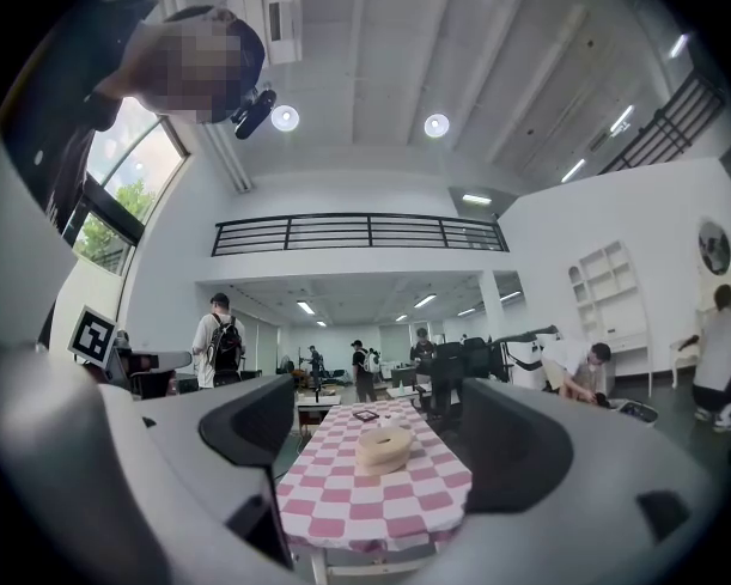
Which object has the greater depth, pixel (495, 208) or the point near (387, 445)? Answer in JSON.
Answer: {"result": "pixel (495, 208)"}
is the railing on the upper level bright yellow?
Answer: no, it's black
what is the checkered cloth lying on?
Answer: the checkered cloth is on top of the table in front of the gripper.
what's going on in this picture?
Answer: a wide-angle view past a gripper's jaws shows a table with a pink and white checkered cloth and a round tan object on it, in a big white room with several people around and a balcony above.
Looking at this photo, would you say pixel (404, 348) is nearer to the camera than pixel (300, 396)? Answer in JSON.
Answer: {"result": false}
